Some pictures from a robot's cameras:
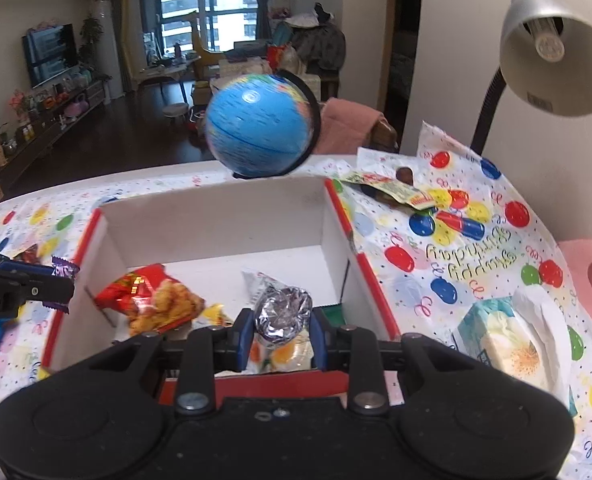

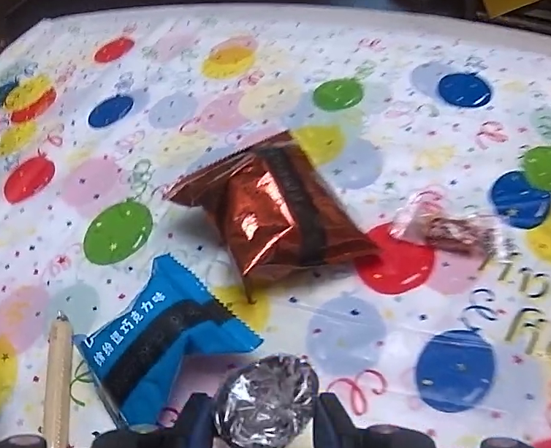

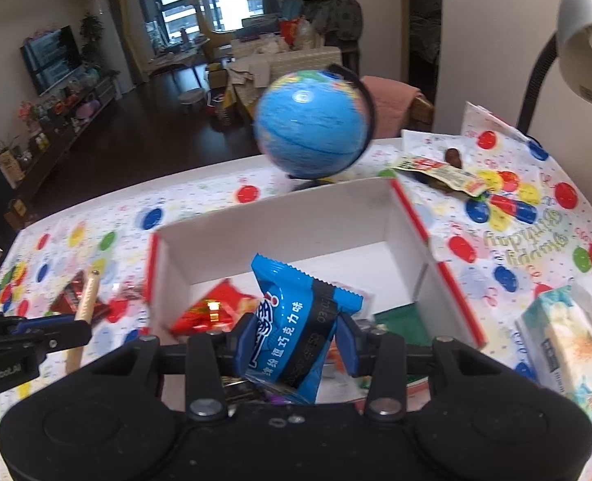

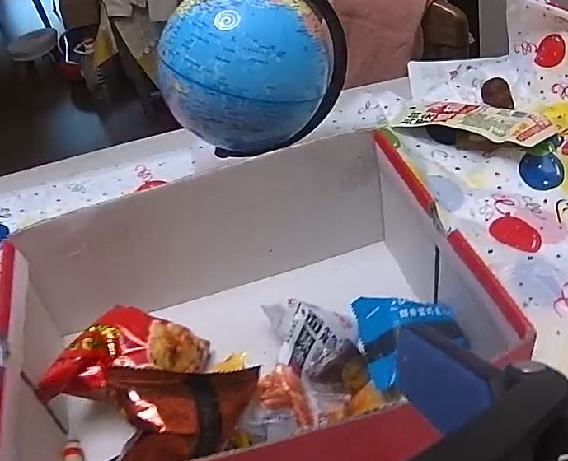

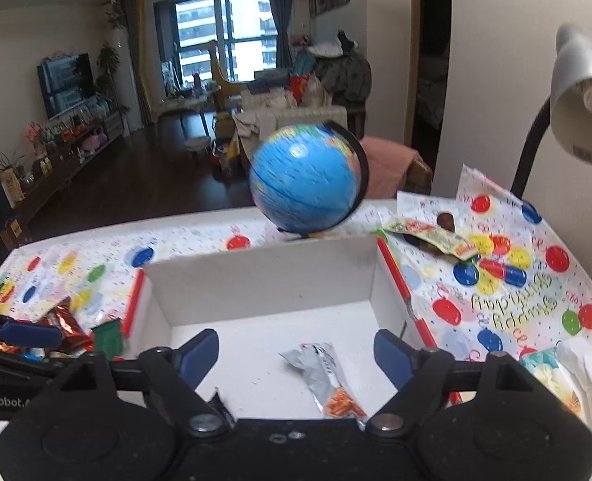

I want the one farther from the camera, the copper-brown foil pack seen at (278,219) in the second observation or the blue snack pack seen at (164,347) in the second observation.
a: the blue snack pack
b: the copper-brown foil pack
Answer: b
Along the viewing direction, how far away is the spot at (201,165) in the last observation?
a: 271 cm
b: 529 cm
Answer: a
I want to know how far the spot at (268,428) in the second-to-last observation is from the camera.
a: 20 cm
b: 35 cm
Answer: b
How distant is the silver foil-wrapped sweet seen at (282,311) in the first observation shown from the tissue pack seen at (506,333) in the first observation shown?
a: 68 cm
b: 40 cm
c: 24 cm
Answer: c
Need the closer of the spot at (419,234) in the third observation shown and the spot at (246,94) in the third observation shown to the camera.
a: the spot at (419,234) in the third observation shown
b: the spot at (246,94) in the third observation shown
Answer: a
